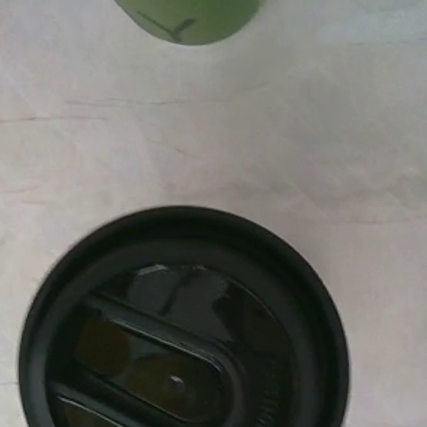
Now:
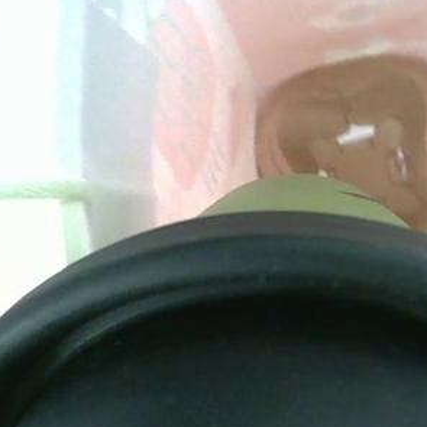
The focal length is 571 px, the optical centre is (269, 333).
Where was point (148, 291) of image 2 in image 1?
moved
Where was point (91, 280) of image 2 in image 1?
moved
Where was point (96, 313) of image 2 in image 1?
moved
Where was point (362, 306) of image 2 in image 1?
moved
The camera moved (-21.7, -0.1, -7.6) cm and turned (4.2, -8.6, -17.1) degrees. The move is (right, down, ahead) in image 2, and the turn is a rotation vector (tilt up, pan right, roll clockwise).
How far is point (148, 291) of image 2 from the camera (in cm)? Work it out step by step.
Same point in image 1: it moved, so can't triangulate
Depth by eye: about 6.1 cm
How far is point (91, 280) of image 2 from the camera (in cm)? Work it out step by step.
Same point in image 1: it moved, so can't triangulate
Depth by eye: about 6.1 cm
